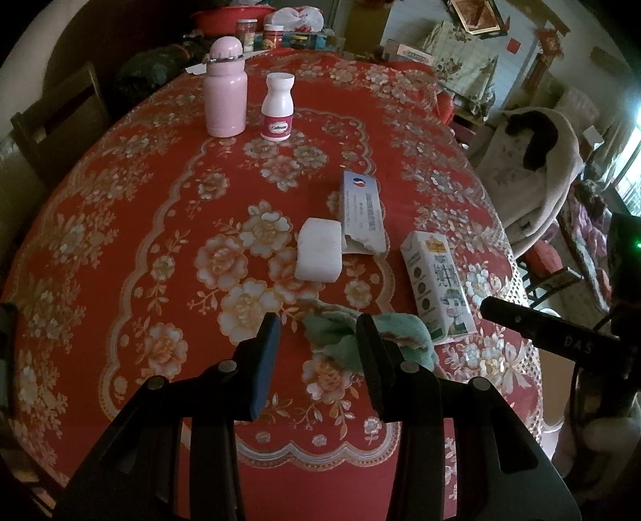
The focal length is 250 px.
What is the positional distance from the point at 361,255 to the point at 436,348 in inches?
5.09

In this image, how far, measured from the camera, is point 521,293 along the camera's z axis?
287 millimetres

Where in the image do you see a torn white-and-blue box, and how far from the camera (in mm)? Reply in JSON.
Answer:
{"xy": [363, 215], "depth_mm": 271}

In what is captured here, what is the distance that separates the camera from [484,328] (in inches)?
9.59

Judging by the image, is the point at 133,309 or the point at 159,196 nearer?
the point at 133,309

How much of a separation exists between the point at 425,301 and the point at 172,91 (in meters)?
0.729

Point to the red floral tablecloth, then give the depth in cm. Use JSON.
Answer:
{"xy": [140, 225], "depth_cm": 23.7}

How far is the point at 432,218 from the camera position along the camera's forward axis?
12.75 inches

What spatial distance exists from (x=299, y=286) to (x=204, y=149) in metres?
0.267

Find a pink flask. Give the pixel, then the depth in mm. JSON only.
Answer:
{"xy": [224, 94], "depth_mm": 281}

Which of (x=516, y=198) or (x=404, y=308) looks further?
(x=516, y=198)

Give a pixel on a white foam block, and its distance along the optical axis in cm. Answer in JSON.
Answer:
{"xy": [319, 255], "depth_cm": 22.1}

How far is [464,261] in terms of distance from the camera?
0.293m

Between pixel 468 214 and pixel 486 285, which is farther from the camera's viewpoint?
pixel 468 214

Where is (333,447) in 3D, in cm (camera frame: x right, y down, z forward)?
(1.3, 15.2, 16.1)

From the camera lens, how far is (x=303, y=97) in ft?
1.572

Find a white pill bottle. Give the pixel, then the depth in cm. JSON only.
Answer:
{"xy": [279, 108], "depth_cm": 30.9}

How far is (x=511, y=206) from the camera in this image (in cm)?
67.0

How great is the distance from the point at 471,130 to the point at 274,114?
281.4cm

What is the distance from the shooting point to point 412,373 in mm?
73

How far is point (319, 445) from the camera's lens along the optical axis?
16.1 cm

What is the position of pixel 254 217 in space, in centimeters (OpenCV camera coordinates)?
(-7.1, -5.1, 26.9)

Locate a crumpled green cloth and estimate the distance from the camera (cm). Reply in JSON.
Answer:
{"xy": [341, 333], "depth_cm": 18.1}
